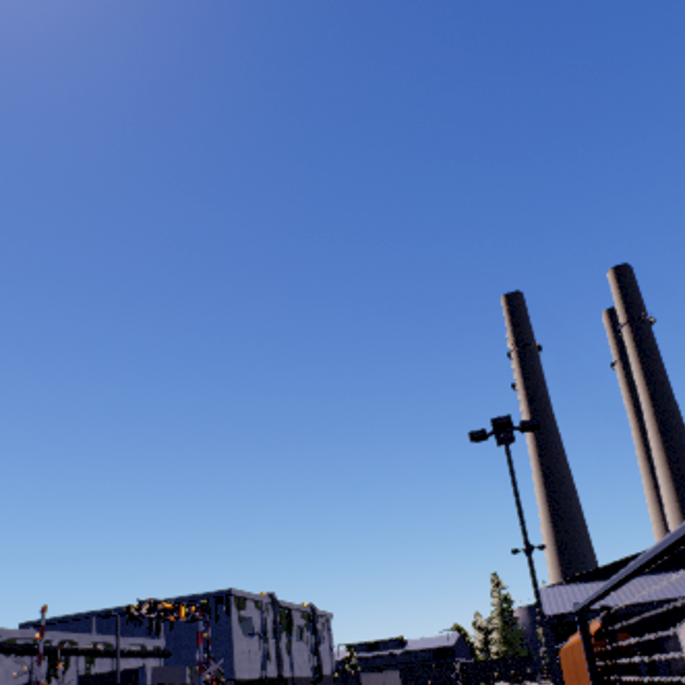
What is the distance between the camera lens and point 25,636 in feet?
190

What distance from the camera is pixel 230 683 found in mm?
58012

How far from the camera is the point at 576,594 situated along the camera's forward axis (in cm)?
4742

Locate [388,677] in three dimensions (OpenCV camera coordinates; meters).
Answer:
(4.90, 36.23, 65.92)

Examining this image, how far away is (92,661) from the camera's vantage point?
217 feet

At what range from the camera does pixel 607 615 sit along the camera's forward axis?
3321 millimetres

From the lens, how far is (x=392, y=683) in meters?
66.8

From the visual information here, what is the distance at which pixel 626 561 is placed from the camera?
49951 millimetres

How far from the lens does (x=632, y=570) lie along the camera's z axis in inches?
77.0

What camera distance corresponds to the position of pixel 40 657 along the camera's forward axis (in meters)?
29.3

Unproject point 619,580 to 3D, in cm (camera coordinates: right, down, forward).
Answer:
(94, 82, 213)
